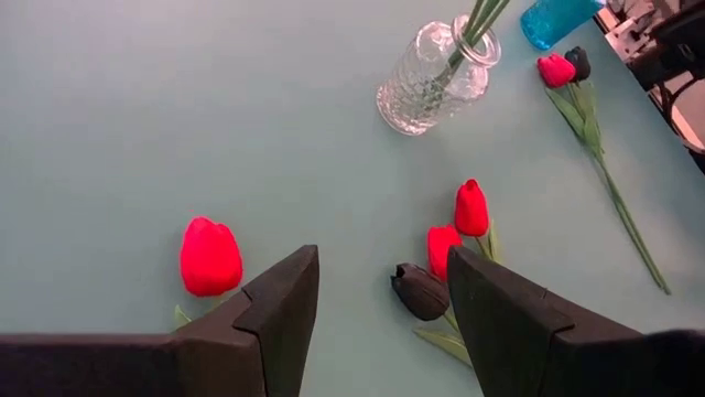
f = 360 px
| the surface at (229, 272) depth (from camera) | 20.5 centimetres. |
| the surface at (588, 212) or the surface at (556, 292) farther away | The surface at (588, 212). |
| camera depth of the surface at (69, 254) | 19.5 centimetres. |
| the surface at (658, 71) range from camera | 51.6 centimetres. |
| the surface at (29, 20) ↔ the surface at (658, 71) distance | 71.7 centimetres. |
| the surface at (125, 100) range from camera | 23.4 centimetres. |
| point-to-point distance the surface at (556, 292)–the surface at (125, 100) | 40.6 centimetres. |
